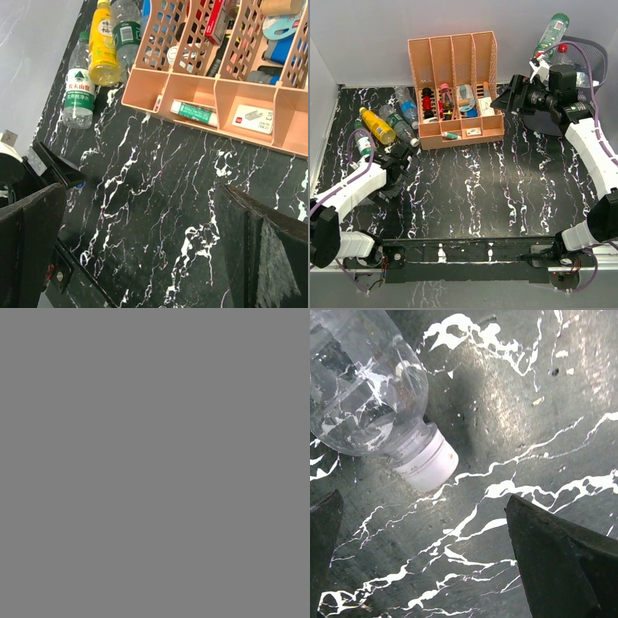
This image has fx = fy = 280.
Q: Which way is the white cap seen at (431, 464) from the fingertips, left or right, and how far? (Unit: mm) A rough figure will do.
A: 4 right
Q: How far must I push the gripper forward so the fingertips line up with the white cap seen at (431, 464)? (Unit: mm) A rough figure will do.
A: 7
